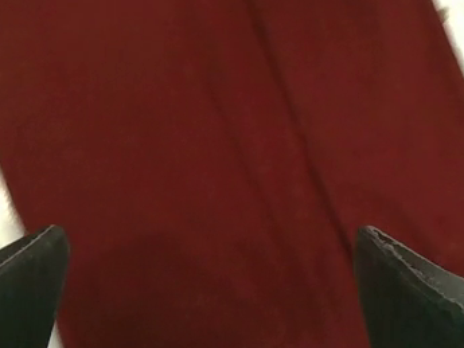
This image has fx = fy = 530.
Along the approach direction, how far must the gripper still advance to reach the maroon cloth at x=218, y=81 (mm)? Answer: 105 mm
